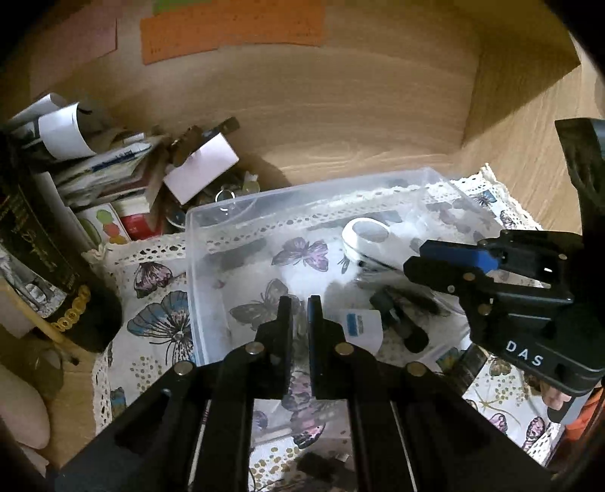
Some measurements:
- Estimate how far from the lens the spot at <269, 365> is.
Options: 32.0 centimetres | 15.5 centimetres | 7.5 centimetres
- 7.5 centimetres
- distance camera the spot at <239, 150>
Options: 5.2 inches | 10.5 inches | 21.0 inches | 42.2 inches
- 10.5 inches
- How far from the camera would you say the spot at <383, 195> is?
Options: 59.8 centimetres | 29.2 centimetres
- 29.2 centimetres
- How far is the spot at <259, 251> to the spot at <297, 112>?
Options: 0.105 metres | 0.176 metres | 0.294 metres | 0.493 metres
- 0.176 metres
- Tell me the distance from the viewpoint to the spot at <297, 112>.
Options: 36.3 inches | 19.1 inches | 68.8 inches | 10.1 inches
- 10.1 inches
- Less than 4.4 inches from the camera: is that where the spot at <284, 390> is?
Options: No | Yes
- Yes
